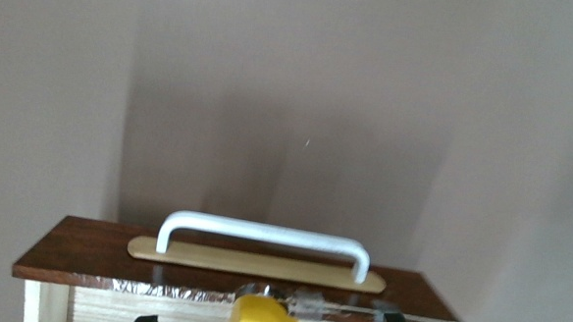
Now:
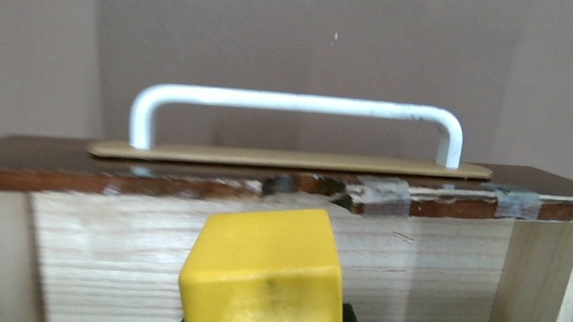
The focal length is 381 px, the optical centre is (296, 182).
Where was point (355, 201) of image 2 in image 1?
[290, 310]
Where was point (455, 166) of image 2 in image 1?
[361, 282]
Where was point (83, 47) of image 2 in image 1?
[113, 126]
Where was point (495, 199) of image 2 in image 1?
[374, 316]
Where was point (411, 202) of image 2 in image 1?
[322, 314]
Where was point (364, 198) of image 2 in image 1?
[295, 309]
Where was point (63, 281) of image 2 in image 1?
[87, 314]
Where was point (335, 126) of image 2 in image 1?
[297, 204]
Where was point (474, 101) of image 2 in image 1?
[404, 199]
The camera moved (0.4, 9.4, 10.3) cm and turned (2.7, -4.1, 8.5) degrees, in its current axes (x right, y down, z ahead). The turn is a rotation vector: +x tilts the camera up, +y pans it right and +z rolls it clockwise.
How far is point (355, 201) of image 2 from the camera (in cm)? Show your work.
Match in image 1: (290, 310)
Lens distortion: small
With the camera's turn undone = (290, 310) rotated by (-2.7, 4.1, -8.5) degrees = (338, 328)
Disparity in y = 328 - 201 = 127 px
Pixels from centre = 328 - 182 = 146 px
Depth = (focal length * move down - pixels from centre * move ahead) / disparity = (381 * 9.4 - 146 * 10.3) / 127 = (3581.4 - 1503.8) / 127 = 2077.6 / 127 = 16.4 cm
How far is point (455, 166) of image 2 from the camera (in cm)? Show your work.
Match in image 1: (361, 282)
Lens distortion: small
With the camera's turn undone = (361, 282) rotated by (-2.7, 4.1, -8.5) degrees = (406, 290)
Disparity in y = 290 - 166 = 124 px
Pixels from centre = 290 - 182 = 108 px
Depth = (focal length * move down - pixels from centre * move ahead) / disparity = (381 * 9.4 - 108 * 10.3) / 124 = (3581.4 - 1112.4) / 124 = 2469 / 124 = 19.9 cm
